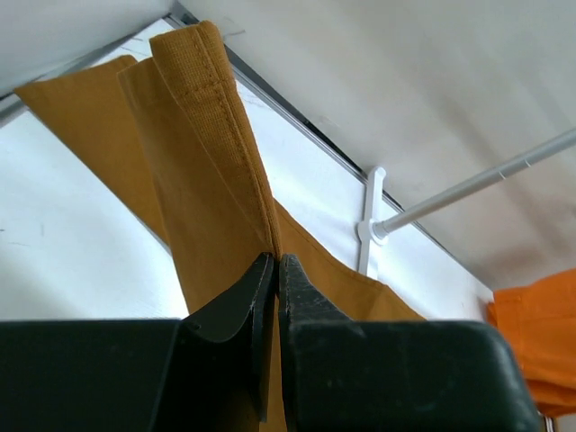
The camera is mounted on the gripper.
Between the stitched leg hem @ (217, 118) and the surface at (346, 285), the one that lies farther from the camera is the surface at (346, 285).
